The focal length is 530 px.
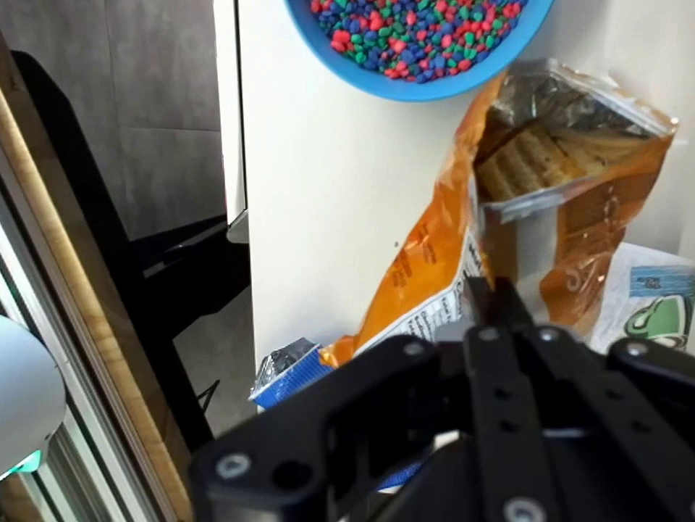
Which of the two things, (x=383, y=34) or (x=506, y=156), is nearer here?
(x=506, y=156)

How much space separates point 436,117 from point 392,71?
6.1cm

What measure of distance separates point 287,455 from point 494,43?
335 mm

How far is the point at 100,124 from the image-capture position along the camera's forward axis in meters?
1.500

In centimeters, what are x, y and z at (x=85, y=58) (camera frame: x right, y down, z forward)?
(-68.3, -53.2, 146.3)

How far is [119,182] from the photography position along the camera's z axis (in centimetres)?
153.3

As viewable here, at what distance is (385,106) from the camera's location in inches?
16.69

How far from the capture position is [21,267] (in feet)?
1.645

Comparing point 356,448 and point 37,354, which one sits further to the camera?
point 37,354

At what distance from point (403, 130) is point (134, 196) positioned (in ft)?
4.204

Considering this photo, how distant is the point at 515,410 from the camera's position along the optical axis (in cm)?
9.1

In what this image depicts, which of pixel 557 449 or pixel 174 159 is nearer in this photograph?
pixel 557 449

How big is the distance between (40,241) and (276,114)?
0.850ft

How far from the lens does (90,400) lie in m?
0.540

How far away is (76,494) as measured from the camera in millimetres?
579

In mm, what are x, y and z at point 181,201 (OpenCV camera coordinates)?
(-455, -165, 1512)

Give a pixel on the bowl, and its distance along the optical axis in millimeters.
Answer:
[388, 85], 371 millimeters

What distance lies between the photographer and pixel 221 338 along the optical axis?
1500 mm

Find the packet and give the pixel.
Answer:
(424, 253)
